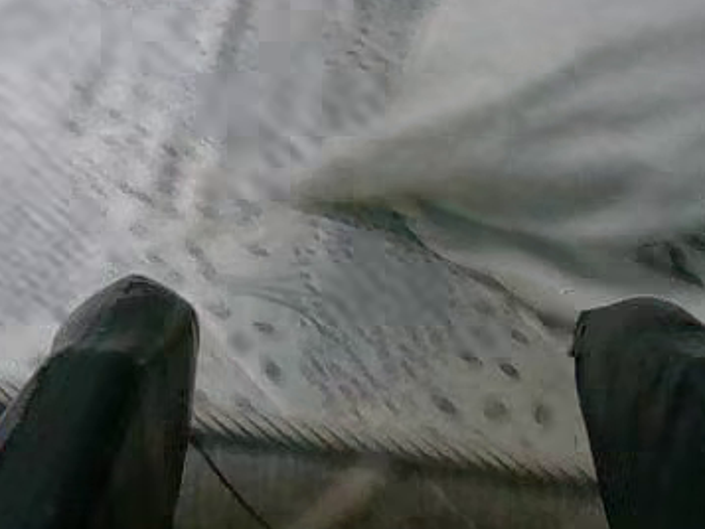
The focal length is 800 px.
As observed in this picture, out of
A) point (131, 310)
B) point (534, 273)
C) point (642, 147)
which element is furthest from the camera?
point (534, 273)

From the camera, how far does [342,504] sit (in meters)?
0.279

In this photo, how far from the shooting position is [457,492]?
0.275m

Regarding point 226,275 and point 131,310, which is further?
point 226,275

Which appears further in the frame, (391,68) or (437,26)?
(391,68)

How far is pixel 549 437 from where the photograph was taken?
0.285m

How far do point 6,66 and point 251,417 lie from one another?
271 millimetres

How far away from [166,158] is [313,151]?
0.071m

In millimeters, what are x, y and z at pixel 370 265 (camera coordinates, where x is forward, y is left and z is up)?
(339, -7, -1)

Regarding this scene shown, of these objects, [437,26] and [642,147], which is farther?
[437,26]

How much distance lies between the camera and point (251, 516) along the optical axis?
0.922 feet

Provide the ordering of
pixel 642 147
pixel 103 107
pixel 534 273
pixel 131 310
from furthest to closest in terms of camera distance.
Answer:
1. pixel 103 107
2. pixel 534 273
3. pixel 642 147
4. pixel 131 310

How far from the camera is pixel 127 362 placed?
7.4cm

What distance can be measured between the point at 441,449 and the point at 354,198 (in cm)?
12.1

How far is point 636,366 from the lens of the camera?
0.286 ft

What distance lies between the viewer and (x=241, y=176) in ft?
1.237

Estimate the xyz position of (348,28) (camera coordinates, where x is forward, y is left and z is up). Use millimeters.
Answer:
(491, 3, 142)

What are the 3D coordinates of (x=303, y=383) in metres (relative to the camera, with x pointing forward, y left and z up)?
(0.293, 0.019, -0.044)

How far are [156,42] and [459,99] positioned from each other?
23.2 cm

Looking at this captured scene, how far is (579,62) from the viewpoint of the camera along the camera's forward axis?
27.9cm

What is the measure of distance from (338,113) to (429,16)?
9.1cm

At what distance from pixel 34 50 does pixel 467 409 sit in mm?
320

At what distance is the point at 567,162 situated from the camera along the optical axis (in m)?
0.284
